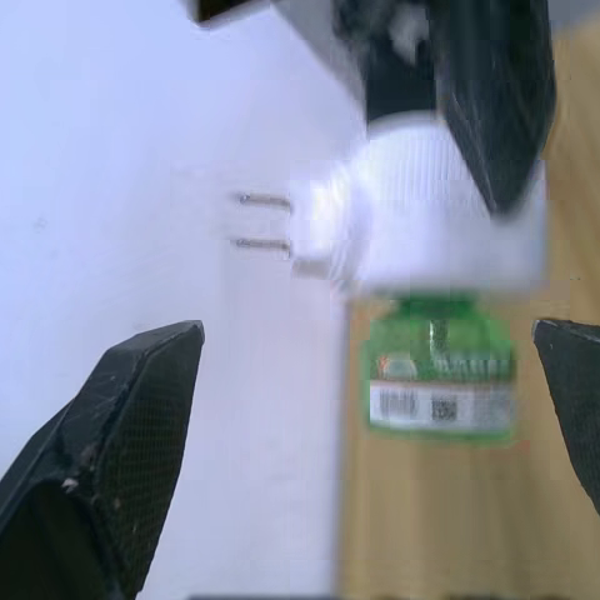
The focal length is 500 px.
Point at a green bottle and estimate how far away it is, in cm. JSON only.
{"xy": [440, 381], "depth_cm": 10.8}
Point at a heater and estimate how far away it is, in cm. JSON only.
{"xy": [455, 208], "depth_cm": 10.5}
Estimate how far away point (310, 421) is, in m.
0.35
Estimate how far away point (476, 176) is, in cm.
10.2
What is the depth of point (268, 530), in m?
0.28
